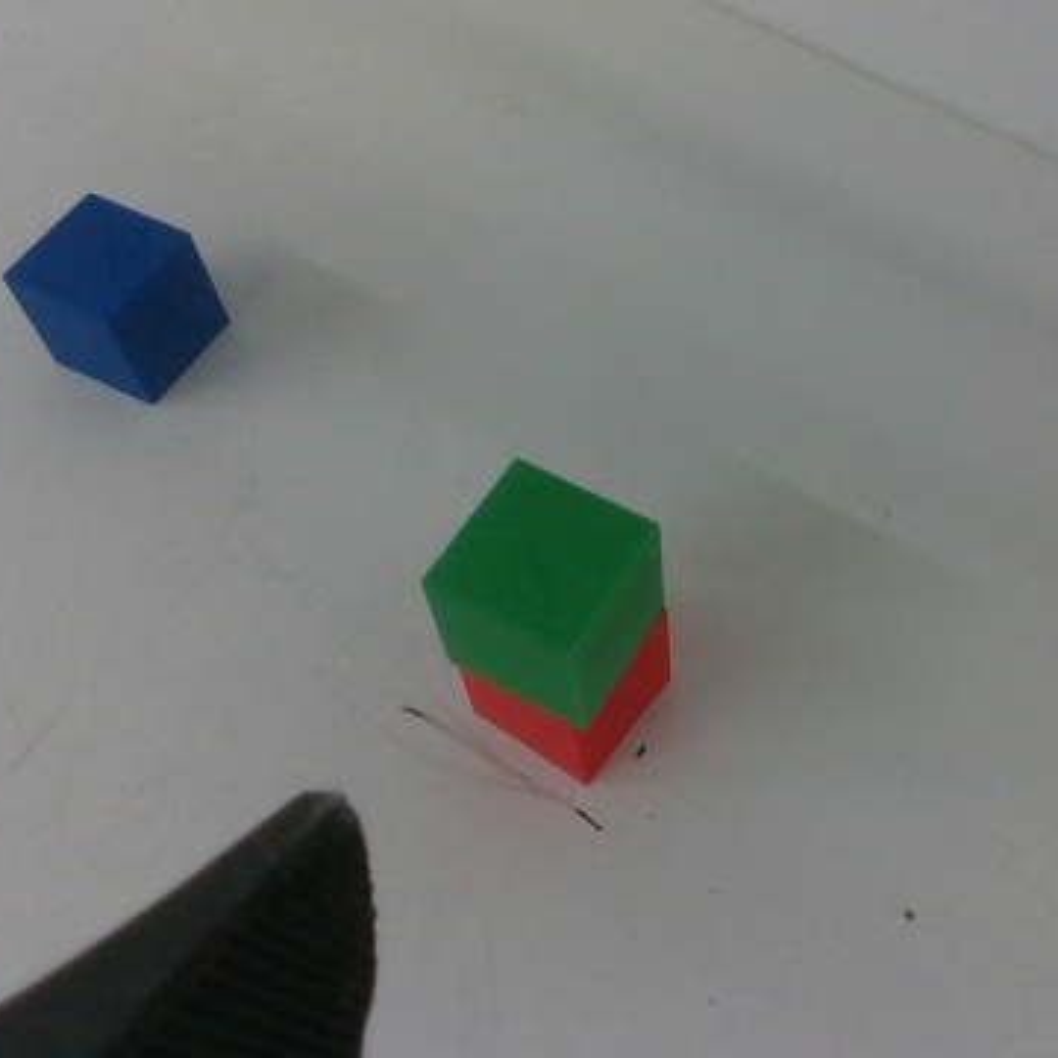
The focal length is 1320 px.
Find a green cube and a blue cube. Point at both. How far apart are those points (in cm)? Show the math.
Green cube: at (542, 586), depth ≈ 37.9 cm
Blue cube: at (110, 283), depth ≈ 51.6 cm
Offset in the image plane ≈ 21.3 cm
Depth offset = 51.6 − 37.9 = 13.7 cm
Straight-line distance = √(offset in the image plane² + depth offset²) = √(21.3² + 13.7²) = 25.3 cm
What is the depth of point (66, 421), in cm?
54.8
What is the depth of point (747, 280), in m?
0.589
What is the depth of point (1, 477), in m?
0.532
